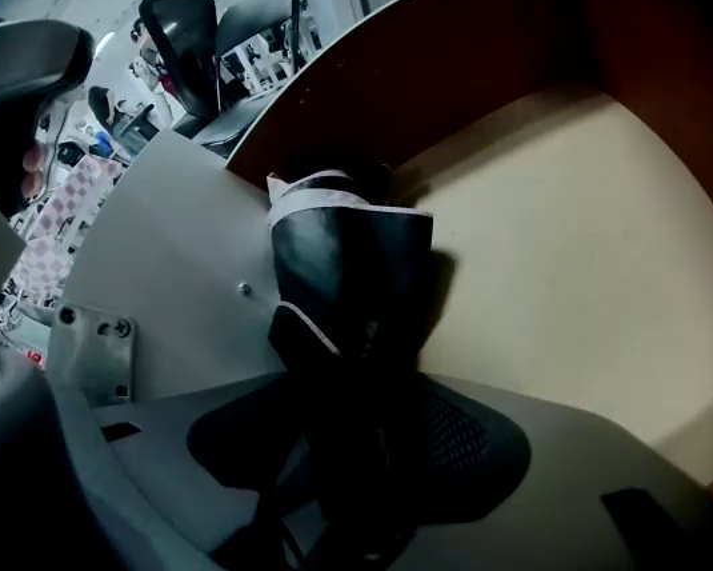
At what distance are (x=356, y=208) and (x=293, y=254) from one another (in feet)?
0.126

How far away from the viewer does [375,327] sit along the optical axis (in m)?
0.095

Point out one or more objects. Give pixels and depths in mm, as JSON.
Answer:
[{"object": "umbrella", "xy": [344, 271], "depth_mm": 90}]

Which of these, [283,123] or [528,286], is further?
[283,123]

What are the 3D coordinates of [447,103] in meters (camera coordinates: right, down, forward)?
(0.059, -0.117, 0.093)

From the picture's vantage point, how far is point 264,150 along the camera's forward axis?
11.1cm

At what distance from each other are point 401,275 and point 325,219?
1.76 inches

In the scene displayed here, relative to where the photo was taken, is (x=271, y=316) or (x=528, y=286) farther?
(x=271, y=316)

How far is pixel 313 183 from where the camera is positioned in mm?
101

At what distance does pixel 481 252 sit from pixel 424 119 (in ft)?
0.315

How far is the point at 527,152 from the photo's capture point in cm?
8.2

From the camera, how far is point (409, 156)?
131 millimetres

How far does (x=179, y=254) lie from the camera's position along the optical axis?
83 mm

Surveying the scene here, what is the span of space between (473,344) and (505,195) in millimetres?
82

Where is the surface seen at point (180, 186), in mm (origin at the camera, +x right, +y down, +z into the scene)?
(-108, -59, 90)

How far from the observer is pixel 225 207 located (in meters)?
0.111

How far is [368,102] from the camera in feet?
0.304

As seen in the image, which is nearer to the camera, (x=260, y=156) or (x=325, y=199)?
(x=325, y=199)
